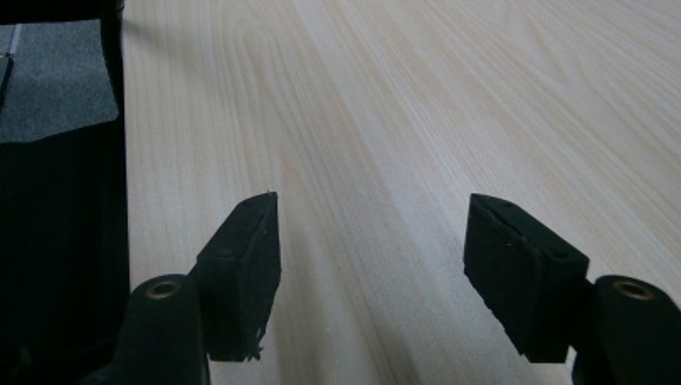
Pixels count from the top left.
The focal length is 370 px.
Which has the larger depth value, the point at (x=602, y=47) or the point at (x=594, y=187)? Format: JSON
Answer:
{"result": "point at (x=602, y=47)"}
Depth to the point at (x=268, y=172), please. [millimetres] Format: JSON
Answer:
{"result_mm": 166}
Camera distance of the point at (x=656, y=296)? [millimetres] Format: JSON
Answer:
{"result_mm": 61}
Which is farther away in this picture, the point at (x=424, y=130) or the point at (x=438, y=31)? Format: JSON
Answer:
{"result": "point at (x=438, y=31)"}
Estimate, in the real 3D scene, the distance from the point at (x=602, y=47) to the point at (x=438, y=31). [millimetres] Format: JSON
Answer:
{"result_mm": 107}
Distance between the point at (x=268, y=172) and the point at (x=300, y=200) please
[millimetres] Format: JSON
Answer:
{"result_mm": 21}
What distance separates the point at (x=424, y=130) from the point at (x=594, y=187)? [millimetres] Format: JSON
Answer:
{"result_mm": 83}
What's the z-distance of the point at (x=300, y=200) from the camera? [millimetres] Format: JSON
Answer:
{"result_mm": 158}
